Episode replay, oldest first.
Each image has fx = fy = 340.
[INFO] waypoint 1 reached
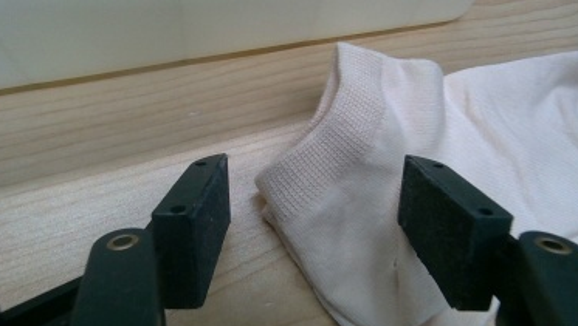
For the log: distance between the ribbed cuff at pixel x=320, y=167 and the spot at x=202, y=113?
0.056 m
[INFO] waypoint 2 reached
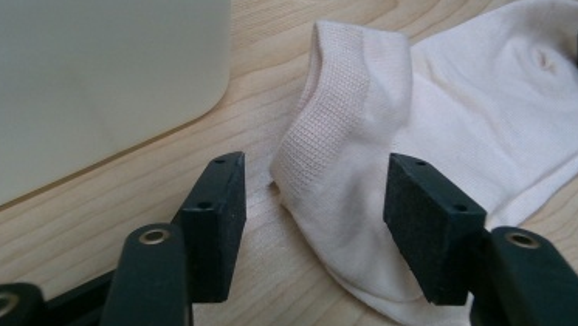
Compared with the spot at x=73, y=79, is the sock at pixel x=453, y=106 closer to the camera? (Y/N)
N
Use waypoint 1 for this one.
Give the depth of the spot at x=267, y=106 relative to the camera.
0.143 m
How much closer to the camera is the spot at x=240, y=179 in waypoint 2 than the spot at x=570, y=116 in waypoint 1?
0.066 m
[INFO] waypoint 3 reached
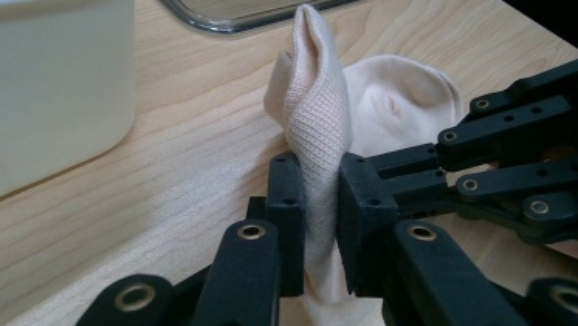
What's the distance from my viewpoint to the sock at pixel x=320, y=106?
0.101 m
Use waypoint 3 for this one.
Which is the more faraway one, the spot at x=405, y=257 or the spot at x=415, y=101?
The spot at x=415, y=101
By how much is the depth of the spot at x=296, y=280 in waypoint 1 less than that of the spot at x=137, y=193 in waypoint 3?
0.029 m
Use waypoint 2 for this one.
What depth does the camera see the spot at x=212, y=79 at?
0.123 m
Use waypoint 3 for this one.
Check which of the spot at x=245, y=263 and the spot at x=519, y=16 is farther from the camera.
The spot at x=519, y=16
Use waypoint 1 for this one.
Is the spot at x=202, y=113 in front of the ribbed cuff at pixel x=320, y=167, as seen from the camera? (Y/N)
N
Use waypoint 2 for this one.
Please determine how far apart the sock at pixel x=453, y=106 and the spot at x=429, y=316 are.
0.094 m
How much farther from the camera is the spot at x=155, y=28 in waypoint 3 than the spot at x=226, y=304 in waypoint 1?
0.097 m
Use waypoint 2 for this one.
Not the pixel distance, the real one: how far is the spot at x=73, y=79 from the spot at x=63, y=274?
0.060 m
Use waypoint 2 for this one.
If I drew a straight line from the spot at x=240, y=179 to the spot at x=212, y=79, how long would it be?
0.049 m
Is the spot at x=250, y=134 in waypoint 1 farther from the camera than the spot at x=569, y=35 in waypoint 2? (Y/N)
N
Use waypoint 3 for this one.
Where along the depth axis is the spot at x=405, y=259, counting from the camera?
0.064 m
